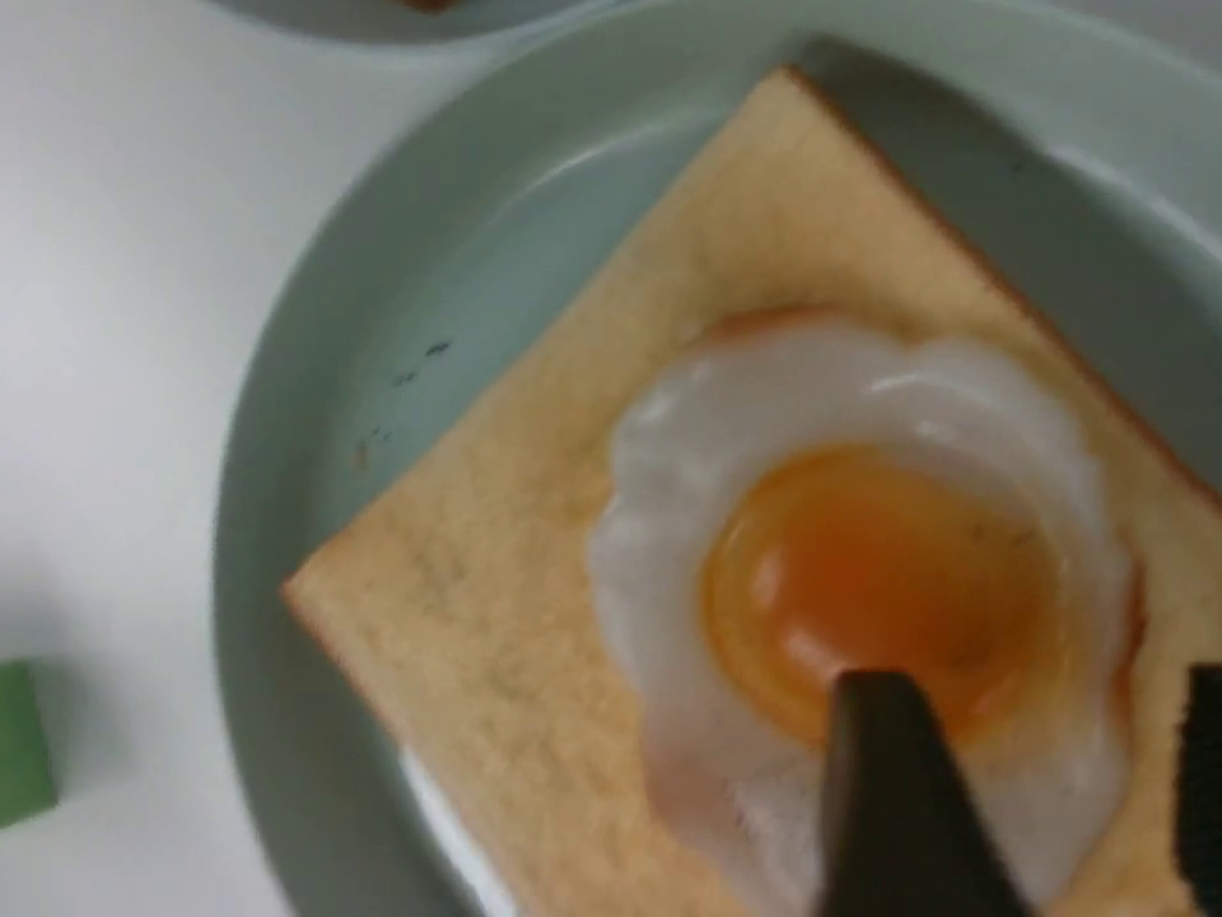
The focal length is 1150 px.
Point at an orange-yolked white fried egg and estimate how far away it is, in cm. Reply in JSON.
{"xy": [866, 586], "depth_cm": 14.2}
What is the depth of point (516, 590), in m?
0.173
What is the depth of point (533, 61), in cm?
16.0
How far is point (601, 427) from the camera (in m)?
0.163
